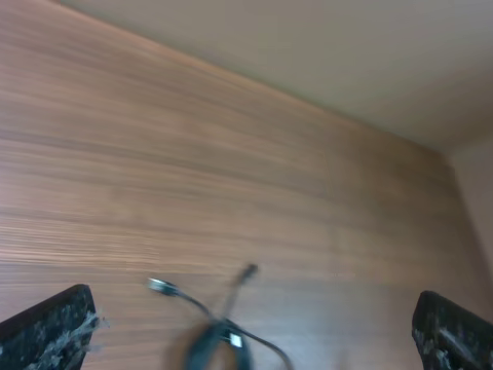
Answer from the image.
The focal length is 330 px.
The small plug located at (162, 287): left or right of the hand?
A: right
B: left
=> B
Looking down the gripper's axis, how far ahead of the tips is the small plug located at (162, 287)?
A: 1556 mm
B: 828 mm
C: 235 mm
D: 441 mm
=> C
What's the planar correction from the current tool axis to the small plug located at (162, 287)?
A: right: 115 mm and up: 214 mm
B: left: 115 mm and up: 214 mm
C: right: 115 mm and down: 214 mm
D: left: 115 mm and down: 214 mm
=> D
